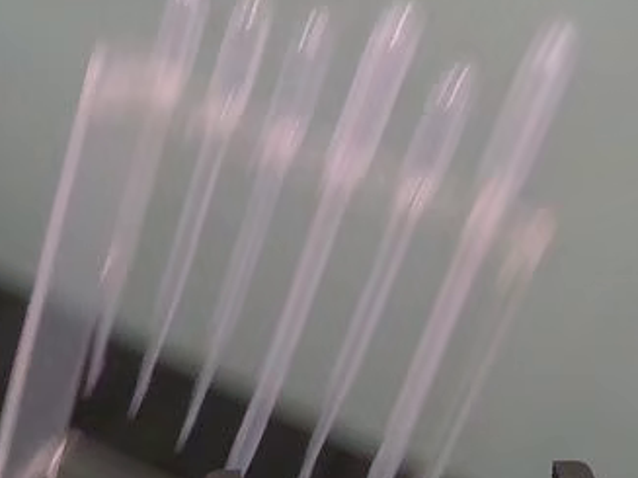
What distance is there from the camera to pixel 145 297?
77.3 cm

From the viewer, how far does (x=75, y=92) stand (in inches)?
29.04

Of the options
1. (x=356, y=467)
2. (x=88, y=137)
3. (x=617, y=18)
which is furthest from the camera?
(x=617, y=18)

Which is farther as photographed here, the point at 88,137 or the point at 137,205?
the point at 137,205

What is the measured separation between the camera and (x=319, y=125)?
67.5 centimetres

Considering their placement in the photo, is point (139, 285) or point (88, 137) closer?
point (88, 137)

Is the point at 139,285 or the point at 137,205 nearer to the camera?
the point at 137,205

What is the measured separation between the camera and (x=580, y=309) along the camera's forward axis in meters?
0.640

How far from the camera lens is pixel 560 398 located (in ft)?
2.179

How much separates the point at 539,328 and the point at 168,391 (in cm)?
35.7

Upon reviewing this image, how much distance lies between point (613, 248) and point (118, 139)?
47.0cm

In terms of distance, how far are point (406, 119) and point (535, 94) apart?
108mm

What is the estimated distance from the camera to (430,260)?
648mm

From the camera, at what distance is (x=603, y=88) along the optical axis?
1.937 ft

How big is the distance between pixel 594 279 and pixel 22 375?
1.581 feet

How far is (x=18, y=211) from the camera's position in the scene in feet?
2.601

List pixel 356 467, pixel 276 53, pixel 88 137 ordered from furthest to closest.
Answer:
1. pixel 276 53
2. pixel 356 467
3. pixel 88 137

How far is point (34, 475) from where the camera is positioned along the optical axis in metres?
0.329

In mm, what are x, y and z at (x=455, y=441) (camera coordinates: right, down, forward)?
(126, 187, 706)

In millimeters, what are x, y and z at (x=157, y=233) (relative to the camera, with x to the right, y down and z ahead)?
(-155, -6, 749)

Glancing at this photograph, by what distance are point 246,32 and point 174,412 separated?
0.379 meters

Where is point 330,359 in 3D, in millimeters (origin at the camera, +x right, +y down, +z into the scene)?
(11, 111, 709)

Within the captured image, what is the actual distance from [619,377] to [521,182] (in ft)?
0.613
